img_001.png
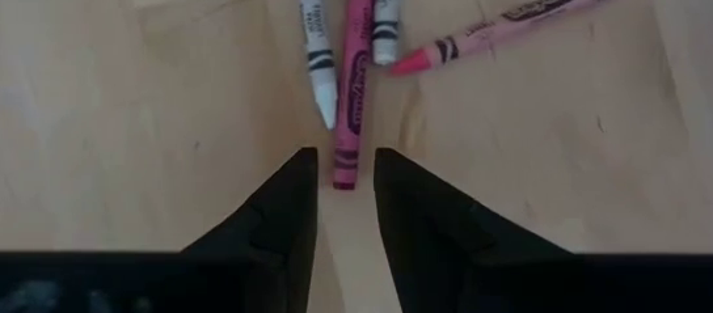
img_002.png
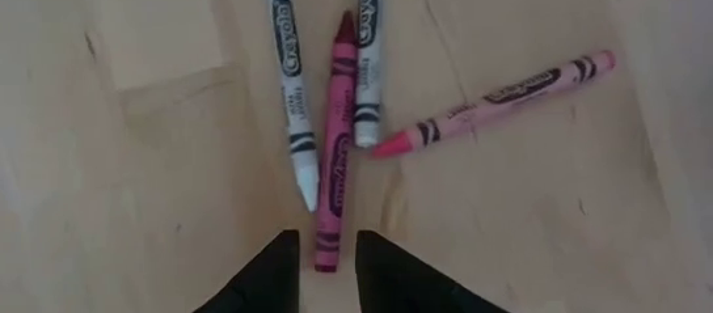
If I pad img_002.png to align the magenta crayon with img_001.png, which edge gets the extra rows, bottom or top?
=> Bottom
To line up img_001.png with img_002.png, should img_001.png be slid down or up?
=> Down
